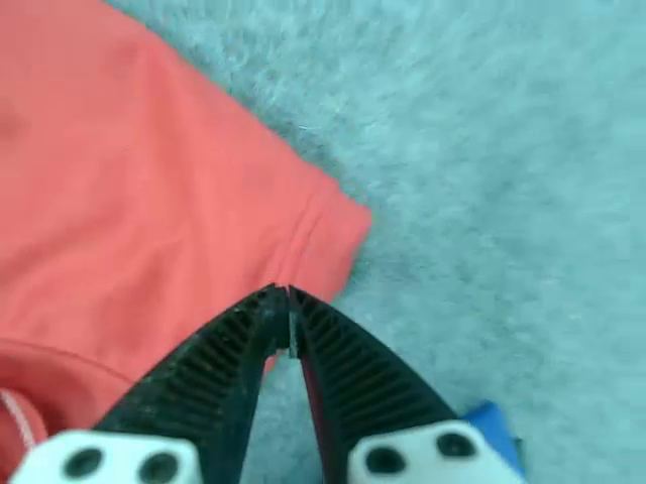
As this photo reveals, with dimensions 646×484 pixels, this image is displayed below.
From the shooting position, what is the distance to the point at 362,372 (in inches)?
3.81

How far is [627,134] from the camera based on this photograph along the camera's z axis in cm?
24.6

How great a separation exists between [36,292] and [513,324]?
22.6cm

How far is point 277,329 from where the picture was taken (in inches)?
4.90

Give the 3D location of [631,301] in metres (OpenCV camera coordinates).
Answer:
(0.181, 0.038, 0.265)

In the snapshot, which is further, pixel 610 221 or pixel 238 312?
pixel 610 221

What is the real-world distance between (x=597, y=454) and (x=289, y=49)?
11.41 inches

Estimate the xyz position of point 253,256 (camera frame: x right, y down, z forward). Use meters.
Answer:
(-0.027, 0.009, 0.196)

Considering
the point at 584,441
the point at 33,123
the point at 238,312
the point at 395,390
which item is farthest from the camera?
the point at 584,441

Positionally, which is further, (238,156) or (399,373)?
(238,156)

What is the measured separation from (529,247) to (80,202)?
216mm

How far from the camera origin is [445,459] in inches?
2.94

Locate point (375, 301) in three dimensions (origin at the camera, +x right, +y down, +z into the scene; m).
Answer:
(0.029, 0.033, 0.227)

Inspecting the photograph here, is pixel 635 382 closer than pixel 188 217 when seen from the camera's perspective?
No

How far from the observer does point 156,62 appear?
0.188 metres

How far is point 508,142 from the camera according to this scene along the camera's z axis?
9.04 inches

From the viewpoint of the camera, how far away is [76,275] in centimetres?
18.3

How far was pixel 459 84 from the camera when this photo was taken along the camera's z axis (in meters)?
0.219

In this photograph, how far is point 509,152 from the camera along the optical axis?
231 millimetres

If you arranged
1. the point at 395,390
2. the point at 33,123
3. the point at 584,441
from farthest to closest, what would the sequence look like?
the point at 584,441
the point at 33,123
the point at 395,390

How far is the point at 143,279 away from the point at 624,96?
0.256 metres

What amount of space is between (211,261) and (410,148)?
106mm
